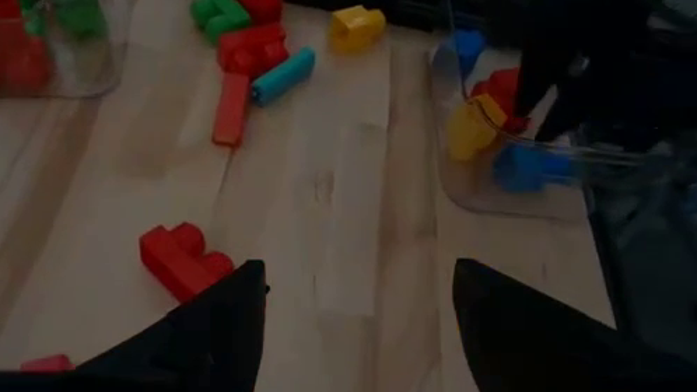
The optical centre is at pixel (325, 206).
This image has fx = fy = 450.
Work out the vector from the gripper's fingertips to the red stub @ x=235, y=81, giving x, y, z in inches along the camera axes x forward, y left, z up.
[12.3, 3.7, 5.3]
